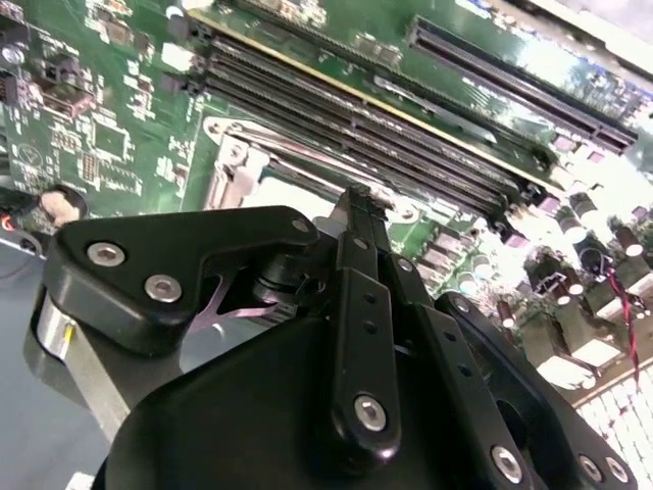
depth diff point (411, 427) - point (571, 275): -0.114 m.
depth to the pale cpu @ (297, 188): 0.178 m.
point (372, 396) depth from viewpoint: 0.066 m.
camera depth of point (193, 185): 0.195 m.
